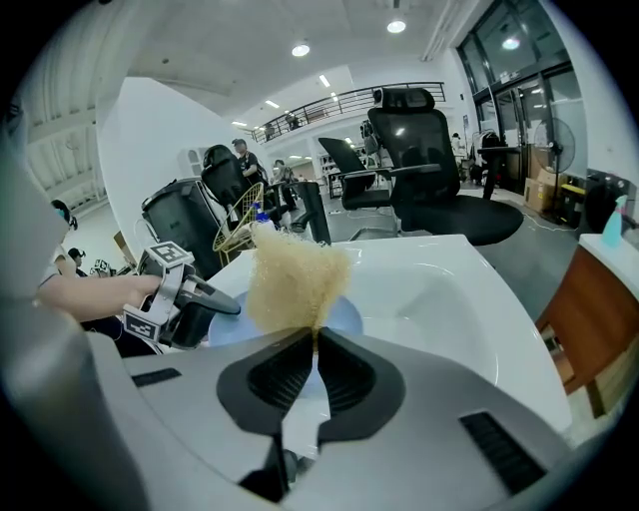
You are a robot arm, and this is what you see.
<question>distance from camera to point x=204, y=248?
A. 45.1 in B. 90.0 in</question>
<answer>A</answer>
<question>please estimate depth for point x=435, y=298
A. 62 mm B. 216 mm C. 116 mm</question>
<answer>B</answer>
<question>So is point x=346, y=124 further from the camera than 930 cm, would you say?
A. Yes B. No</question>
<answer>B</answer>
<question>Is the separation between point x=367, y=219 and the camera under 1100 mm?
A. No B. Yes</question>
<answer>A</answer>
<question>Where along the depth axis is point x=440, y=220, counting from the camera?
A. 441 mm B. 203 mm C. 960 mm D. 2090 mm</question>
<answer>A</answer>
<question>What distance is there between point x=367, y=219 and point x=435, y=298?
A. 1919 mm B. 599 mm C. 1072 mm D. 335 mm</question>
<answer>A</answer>
